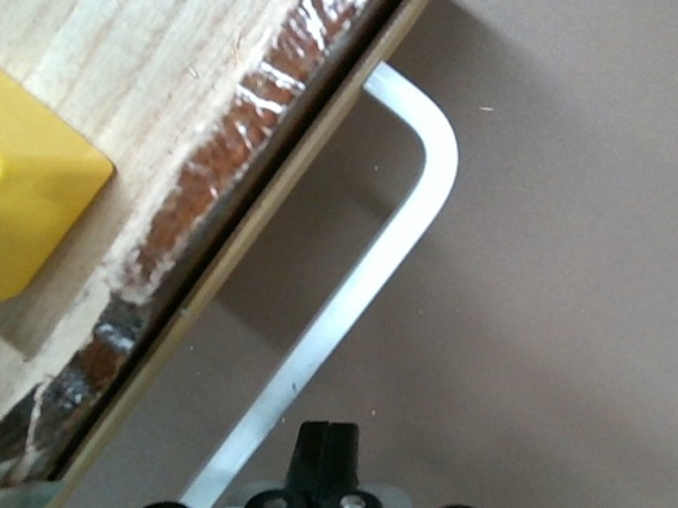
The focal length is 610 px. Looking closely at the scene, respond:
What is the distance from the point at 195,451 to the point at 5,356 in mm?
147

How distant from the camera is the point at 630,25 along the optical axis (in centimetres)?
25.8

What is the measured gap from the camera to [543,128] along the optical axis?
0.267 meters

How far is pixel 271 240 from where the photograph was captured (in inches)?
11.38

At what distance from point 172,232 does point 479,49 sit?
0.208m

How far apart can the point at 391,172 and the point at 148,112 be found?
0.136 m

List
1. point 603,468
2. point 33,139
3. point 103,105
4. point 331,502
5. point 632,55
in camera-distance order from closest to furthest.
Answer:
point 331,502 < point 33,139 < point 103,105 < point 632,55 < point 603,468

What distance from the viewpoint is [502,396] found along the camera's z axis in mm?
284

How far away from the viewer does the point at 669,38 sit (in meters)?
0.256

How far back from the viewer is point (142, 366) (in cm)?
12.3

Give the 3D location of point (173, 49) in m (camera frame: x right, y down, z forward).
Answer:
(-0.044, -0.055, 0.163)

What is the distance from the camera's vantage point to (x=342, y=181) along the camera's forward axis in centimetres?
28.1

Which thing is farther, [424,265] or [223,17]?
[424,265]

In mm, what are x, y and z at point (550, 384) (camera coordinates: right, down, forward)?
(100, 61, 281)

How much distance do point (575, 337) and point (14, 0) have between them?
0.827ft

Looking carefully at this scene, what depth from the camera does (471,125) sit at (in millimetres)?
271

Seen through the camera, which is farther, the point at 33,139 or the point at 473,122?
the point at 473,122
